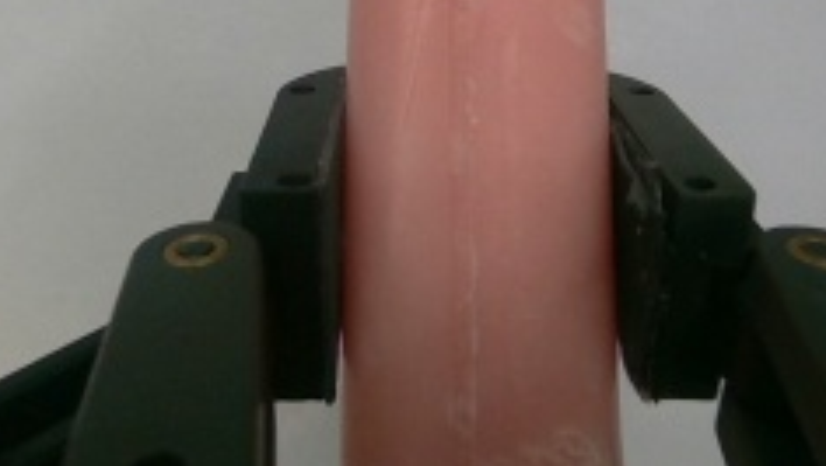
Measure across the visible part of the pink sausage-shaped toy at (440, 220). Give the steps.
True span ≈ 2.7 cm
Opposite edges: (348, 220), (610, 220)
Span in the image = 610 − 348 = 262 px
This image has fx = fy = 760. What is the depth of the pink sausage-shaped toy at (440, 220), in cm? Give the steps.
Distance from the camera = focal length × true span ÷ span in the image = 760 × 2.7 ÷ 262 = 7.8 cm
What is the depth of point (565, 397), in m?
0.07
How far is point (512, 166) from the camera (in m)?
0.07
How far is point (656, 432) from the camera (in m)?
0.17
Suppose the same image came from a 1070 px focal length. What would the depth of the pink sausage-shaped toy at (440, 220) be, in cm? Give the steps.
Distance from the camera = focal length × true span ÷ span in the image = 1070 × 2.7 ÷ 262 = 11.0 cm
